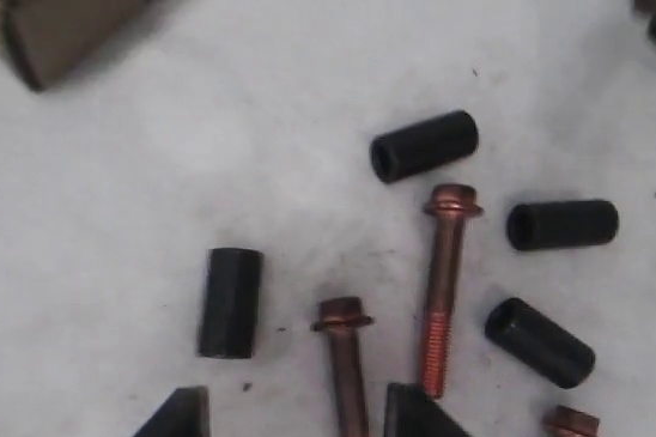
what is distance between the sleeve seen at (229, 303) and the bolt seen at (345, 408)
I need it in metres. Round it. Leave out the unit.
0.05
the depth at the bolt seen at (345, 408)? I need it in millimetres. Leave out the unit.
194
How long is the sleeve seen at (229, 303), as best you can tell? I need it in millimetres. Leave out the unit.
35
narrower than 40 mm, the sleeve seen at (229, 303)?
yes
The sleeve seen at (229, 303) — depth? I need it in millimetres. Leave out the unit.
187
